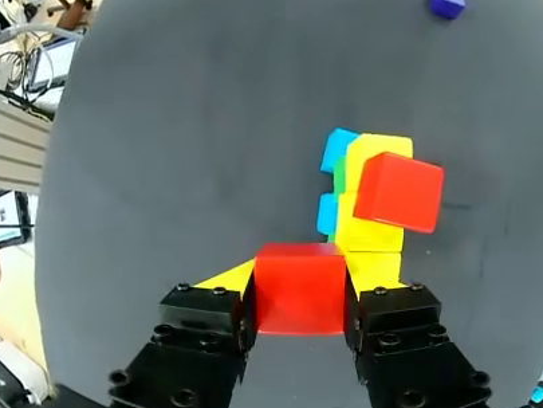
I want to know how far pixel (174, 320) is from the camera.
A. 73 millimeters
B. 32 millimeters
C. 109 millimeters
D. 48 millimeters
Answer:
A
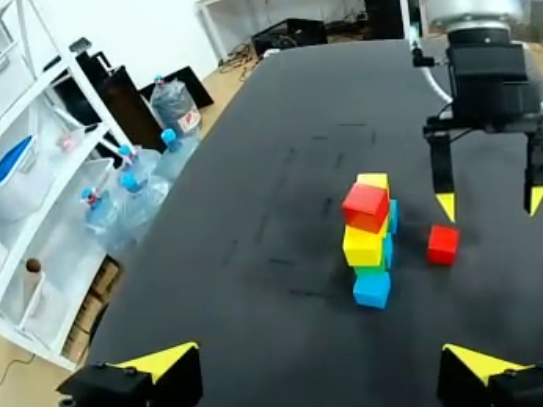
I want to know how far pixel (278, 85) is from the camera.
A. 175 millimeters
B. 354 millimeters
C. 717 millimeters
D. 86 millimeters
Answer:
C
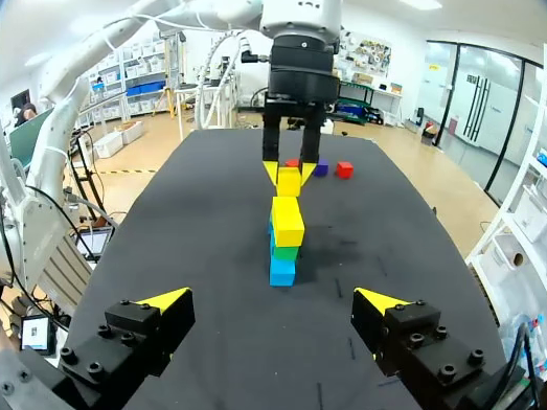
I want to know how far pixel (187, 45) is from the camera.
A. 2040 millimeters
B. 3205 millimeters
Answer:
B
